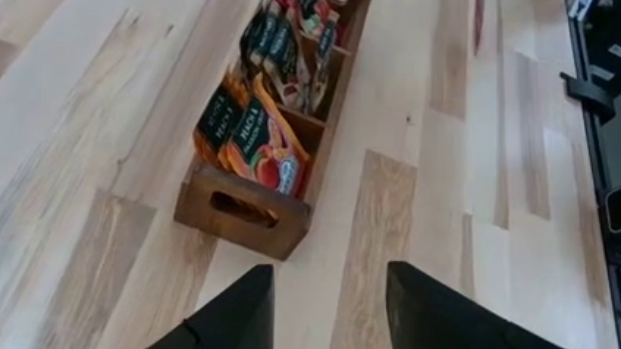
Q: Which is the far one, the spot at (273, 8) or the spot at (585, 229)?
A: spot at (585, 229)
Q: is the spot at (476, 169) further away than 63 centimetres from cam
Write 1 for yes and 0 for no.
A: 0
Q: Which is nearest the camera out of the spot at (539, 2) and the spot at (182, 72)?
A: spot at (182, 72)
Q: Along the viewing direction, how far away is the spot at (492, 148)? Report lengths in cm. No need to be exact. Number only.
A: 44
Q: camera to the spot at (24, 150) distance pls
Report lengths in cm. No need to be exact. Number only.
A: 29
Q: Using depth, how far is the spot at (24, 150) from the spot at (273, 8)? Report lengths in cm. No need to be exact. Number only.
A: 19
